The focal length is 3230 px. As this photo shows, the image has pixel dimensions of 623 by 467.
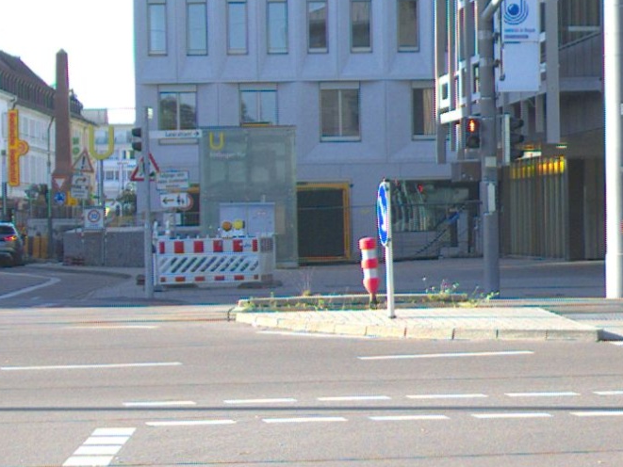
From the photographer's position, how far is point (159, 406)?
73.1ft

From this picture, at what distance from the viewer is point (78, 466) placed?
702 inches

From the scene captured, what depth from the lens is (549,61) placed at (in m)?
66.7

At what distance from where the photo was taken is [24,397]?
76.6 feet

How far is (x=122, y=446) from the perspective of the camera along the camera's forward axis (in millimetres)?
18995

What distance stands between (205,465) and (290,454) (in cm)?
69

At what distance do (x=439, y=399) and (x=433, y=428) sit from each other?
264cm

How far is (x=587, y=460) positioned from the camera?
17.8 m

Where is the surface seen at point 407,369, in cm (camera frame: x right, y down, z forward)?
(76, 107, 2552)

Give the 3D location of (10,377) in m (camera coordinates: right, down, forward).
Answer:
(-2.32, 1.11, 25.14)

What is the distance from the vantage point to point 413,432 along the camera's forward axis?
64.8 feet

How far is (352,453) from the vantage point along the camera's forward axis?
727 inches

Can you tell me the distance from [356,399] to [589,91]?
146 ft

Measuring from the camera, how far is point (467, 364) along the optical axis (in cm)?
2586

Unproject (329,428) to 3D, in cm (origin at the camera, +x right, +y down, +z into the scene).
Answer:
(11, 122, 2031)
